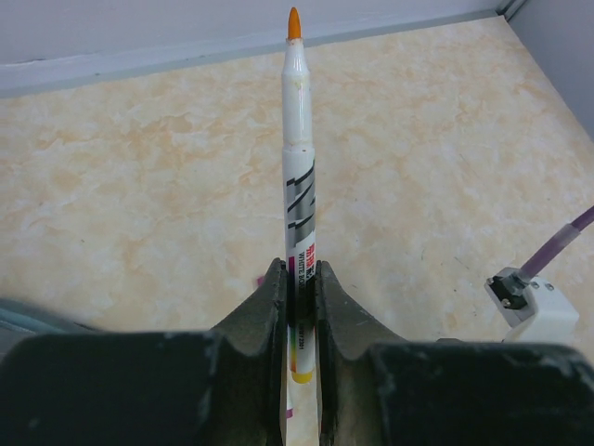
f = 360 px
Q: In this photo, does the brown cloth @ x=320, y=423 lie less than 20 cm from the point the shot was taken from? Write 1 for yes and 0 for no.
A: The camera can't see the brown cloth from here.
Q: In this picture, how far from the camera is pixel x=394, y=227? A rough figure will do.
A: It's about 46 cm away.
